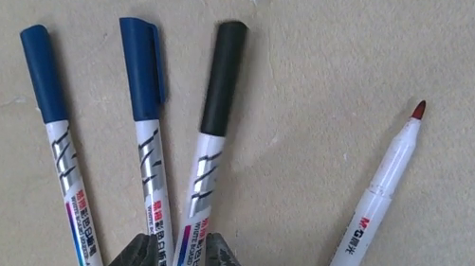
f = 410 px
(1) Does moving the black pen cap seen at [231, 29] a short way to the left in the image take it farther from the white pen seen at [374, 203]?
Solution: yes
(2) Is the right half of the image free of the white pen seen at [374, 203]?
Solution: no
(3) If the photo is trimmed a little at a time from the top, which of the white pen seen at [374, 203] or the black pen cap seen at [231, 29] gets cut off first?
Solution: the black pen cap
